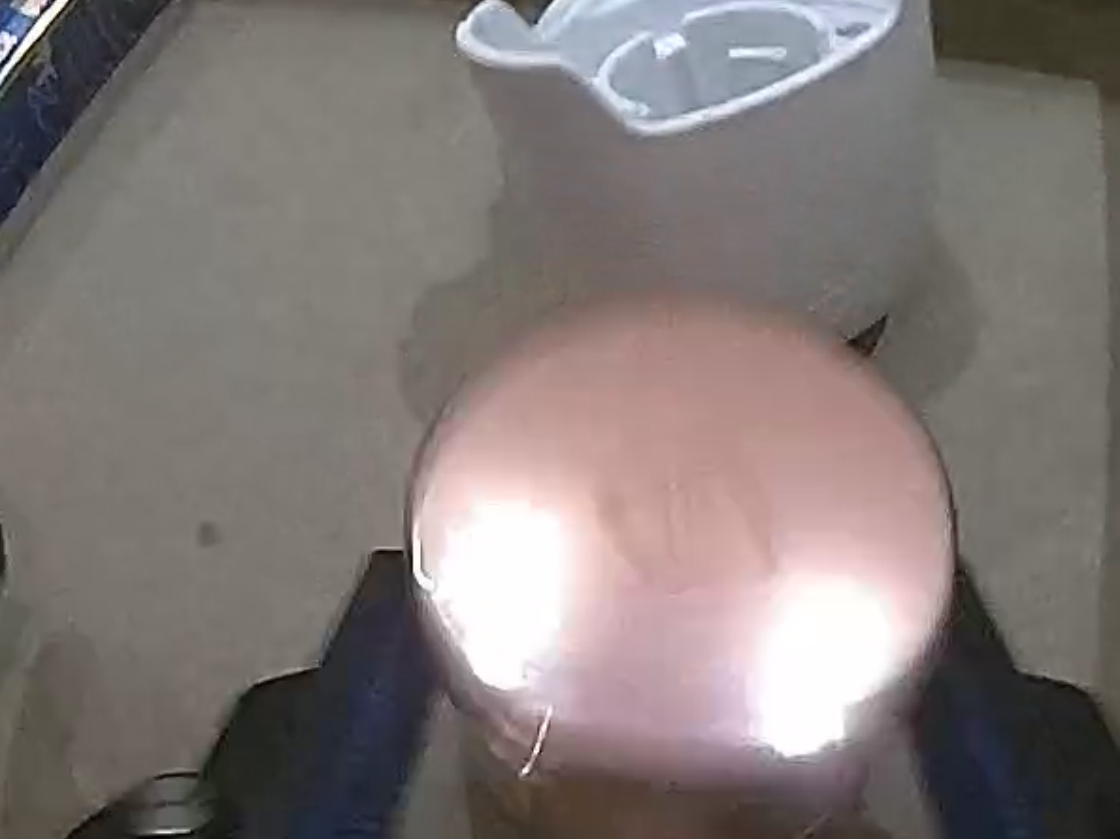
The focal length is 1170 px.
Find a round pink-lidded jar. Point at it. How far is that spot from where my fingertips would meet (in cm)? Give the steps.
Where the fingertips would meet: pixel (669, 614), depth: about 12.9 cm
Round pink-lidded jar: pixel (675, 528), depth: about 9.3 cm
Forward = object depth - fingertip depth = 9.3 - 12.9 = -3.6 cm
Right of the fingertips: about 0.0 cm
Down from the fingertips: about -1.7 cm
Total distance = sqrt(forward^2 + right^2 + down^2) = sqrt((-3.6)^2 + 0.0^2 + (-1.7)^2) = 4.0 cm
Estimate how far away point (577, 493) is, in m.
0.096
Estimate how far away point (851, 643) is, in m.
0.089
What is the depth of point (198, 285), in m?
0.168
